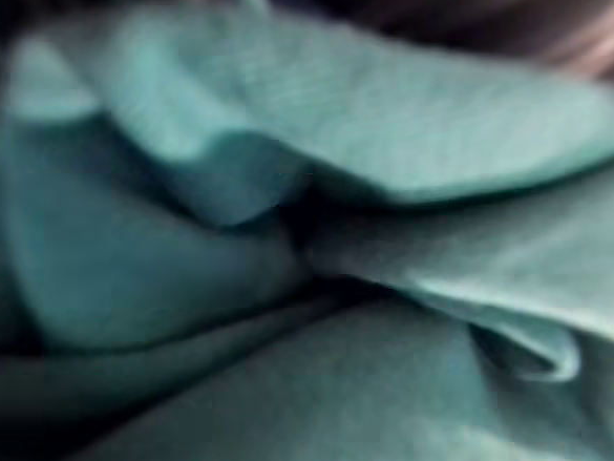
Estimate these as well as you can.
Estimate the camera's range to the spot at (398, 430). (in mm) 59 mm
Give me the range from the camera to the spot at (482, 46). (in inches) 3.5 in
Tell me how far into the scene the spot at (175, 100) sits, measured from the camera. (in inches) 2.5 in
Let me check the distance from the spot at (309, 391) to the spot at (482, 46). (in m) 0.102 m
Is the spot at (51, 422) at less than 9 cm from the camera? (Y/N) Y
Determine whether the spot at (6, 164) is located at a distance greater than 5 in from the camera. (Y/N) N
